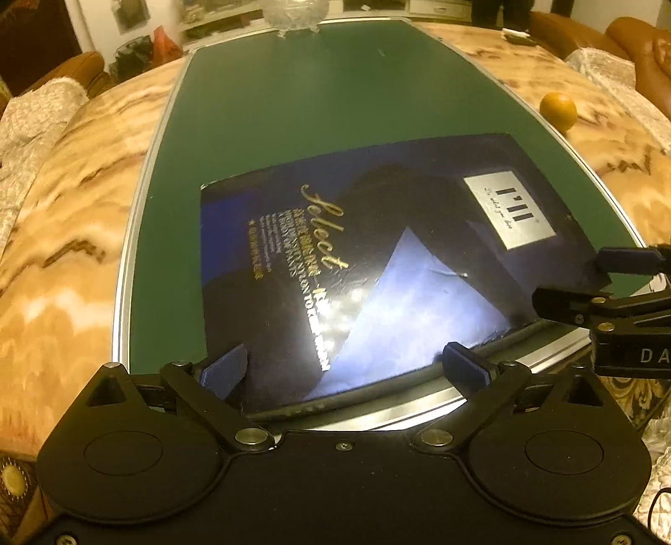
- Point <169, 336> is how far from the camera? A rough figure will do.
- The camera is 22 centimeters from point <169, 336>.
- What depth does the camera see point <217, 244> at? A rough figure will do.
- I'd estimate 18 centimeters.
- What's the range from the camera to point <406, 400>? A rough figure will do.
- The depth is 19 centimeters.
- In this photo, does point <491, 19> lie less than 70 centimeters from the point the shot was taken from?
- no
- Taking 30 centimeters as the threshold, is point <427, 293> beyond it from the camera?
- no
